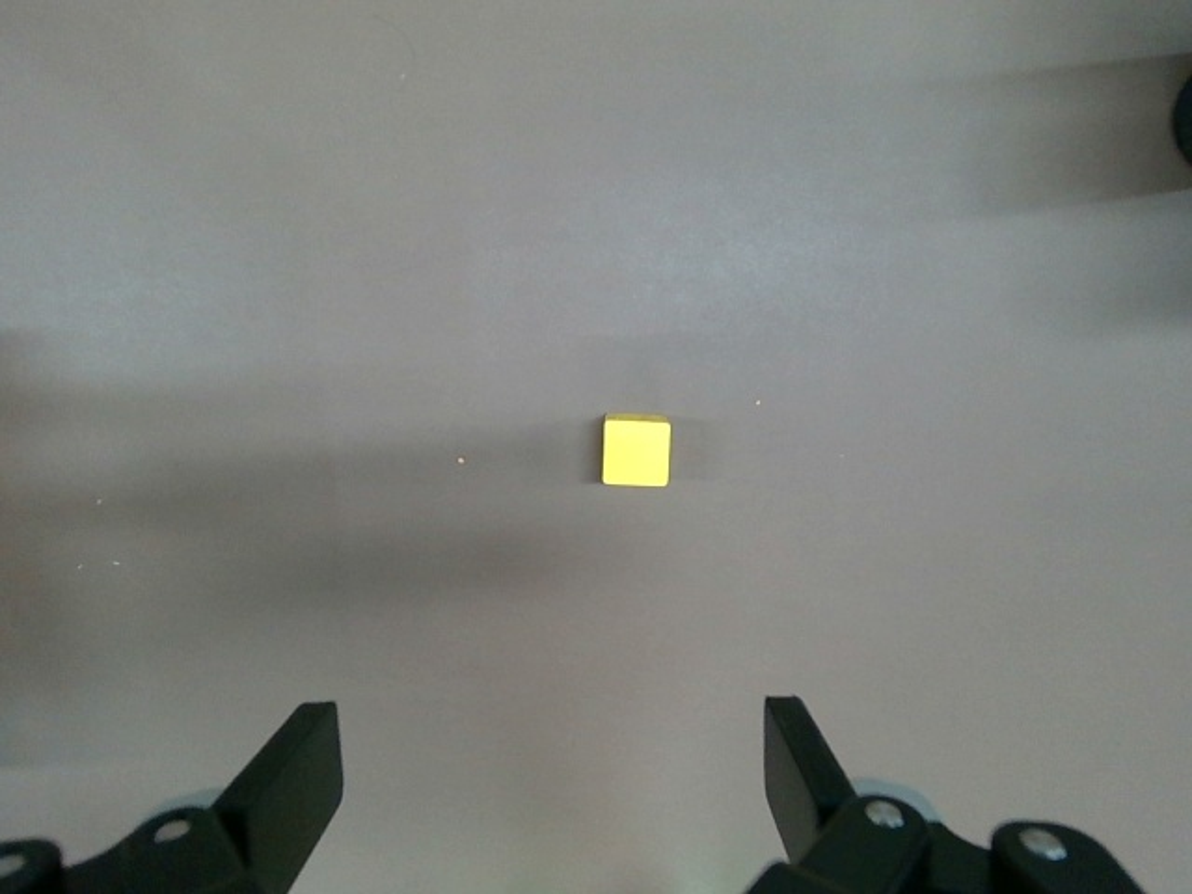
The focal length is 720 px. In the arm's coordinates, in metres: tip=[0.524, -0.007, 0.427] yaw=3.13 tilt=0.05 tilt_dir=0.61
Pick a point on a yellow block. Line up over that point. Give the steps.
Yellow block: pixel (636, 442)
Going straight down, the gripper lands at: (603, 454)
Error right in the picture ≈ 0.024 m
Error up in the picture ≈ 0.008 m
Picture right, in the arm's axes = (cos(yaw), sin(yaw)) = (cos(3.13), sin(3.13)) = (-1.000, 0.012)
Picture up, in the arm's axes = (-sin(yaw), cos(yaw)) = (-0.012, -1.000)
Move = error right × picture right + error up × picture up = 0.024 × (-1.000, 0.012) + 0.008 × (-0.012, -1.000) = (-0.024, -0.008) m
Target = tip + move = (0.524, -0.007) + (-0.024, -0.008) = (0.500, -0.015) m
Length of the move = √((-0.024)² + (-0.008)²) = 0.025 m
Lined up before the move (within 0.02 m)? 0.025 ≥ 0.02, so no
